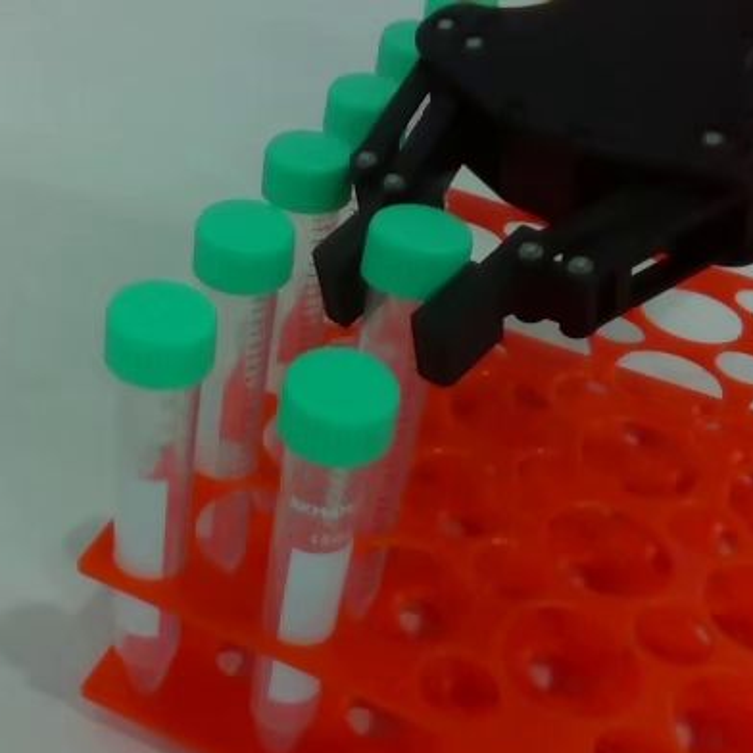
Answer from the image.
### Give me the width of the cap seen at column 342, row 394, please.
About 2.0 cm, judging by the image.

